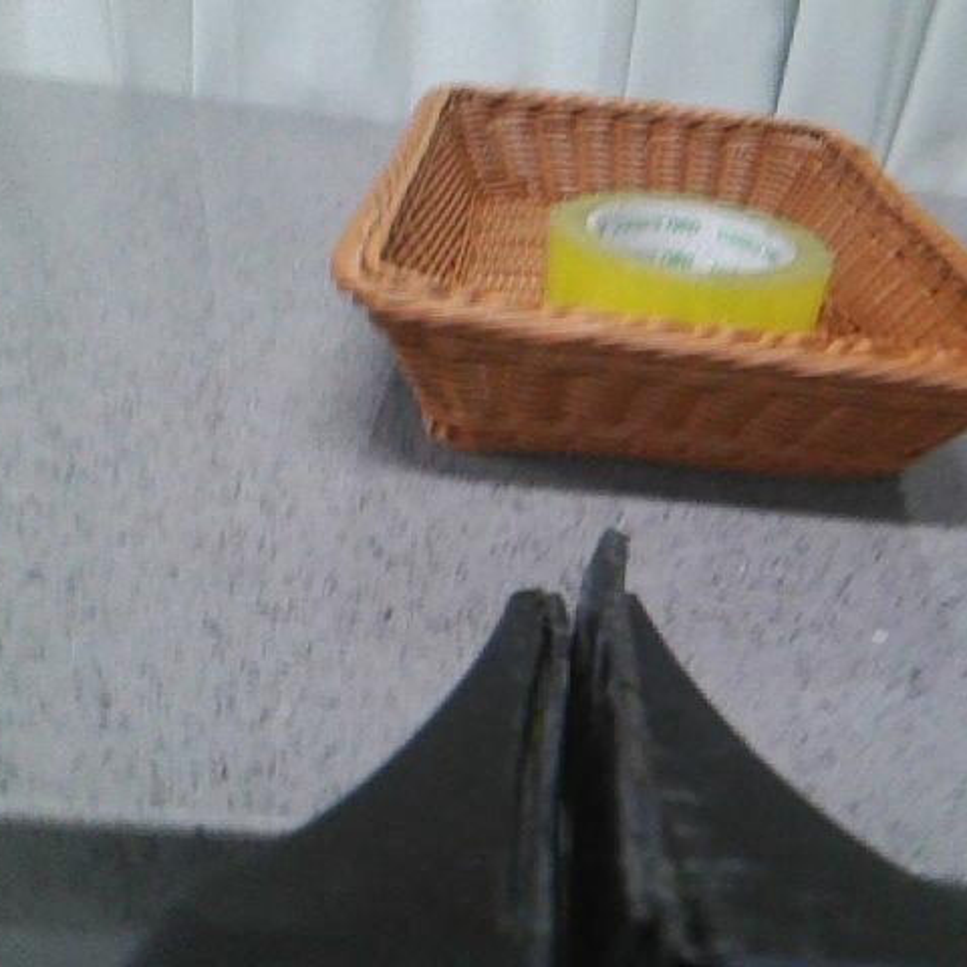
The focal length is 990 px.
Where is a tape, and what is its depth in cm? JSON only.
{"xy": [643, 236], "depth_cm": 41.7}
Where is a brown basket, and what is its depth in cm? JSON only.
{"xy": [677, 403], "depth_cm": 31.4}
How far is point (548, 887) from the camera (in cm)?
7.1
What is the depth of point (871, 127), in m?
0.751
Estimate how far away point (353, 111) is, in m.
0.736
